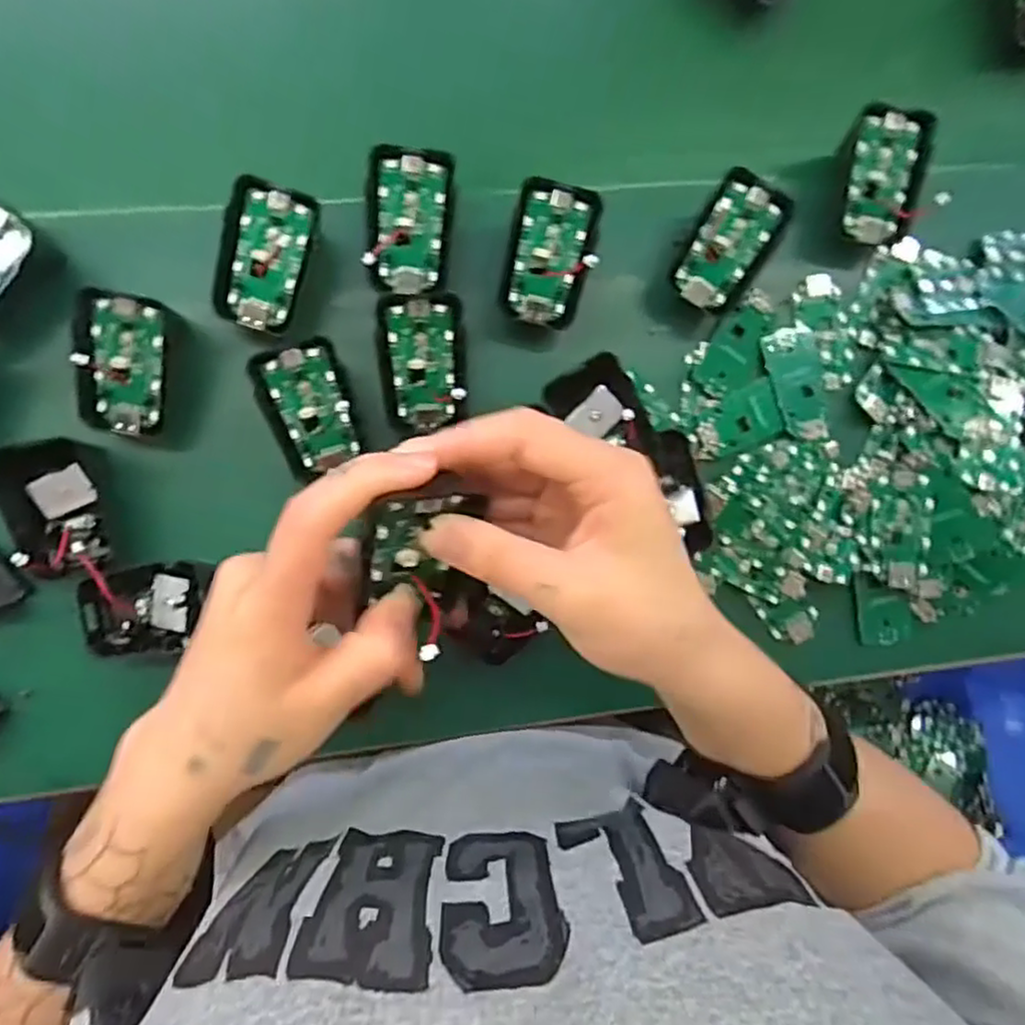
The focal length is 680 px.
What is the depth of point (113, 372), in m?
0.329
